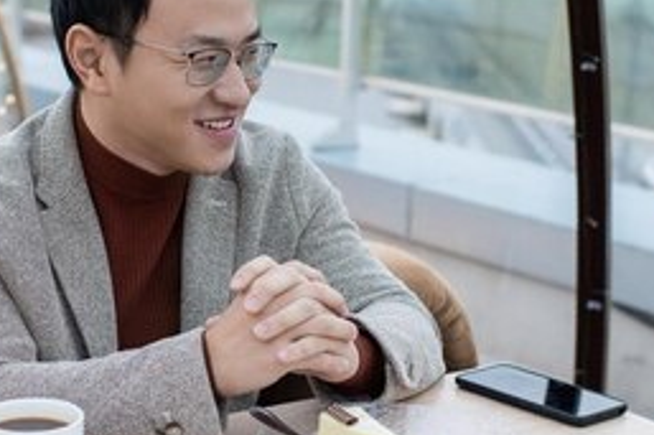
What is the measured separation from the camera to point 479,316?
5236 mm

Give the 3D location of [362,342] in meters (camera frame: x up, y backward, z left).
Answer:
(-0.17, -2.05, -0.05)

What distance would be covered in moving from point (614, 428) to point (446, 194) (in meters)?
3.56

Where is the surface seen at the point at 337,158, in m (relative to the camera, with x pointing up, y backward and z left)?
(0.23, -6.05, -0.04)

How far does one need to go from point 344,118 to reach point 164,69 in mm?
3907

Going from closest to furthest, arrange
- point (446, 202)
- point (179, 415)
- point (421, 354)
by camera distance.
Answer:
point (179, 415) < point (421, 354) < point (446, 202)

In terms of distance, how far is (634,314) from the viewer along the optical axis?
4.92 metres

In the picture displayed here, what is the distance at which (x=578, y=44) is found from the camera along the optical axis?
3.65 m

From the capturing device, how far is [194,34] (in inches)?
86.3

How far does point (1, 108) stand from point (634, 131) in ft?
9.21

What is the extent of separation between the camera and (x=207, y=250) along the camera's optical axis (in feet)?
7.40

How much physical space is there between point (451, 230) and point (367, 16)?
0.92 meters

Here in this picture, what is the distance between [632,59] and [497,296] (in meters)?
0.89

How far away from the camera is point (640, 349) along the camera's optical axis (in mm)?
4877

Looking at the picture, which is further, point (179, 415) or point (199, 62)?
point (199, 62)

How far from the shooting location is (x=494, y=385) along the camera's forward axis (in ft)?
7.04

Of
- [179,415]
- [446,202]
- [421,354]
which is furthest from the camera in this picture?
[446,202]

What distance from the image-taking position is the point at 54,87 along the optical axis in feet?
22.7

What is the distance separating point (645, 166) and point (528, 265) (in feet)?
1.60

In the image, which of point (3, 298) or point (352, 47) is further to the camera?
point (352, 47)

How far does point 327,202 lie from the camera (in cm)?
242

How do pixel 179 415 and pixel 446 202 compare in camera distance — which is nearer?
pixel 179 415

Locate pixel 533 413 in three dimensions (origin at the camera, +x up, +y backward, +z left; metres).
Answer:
(-0.26, -2.06, -0.27)
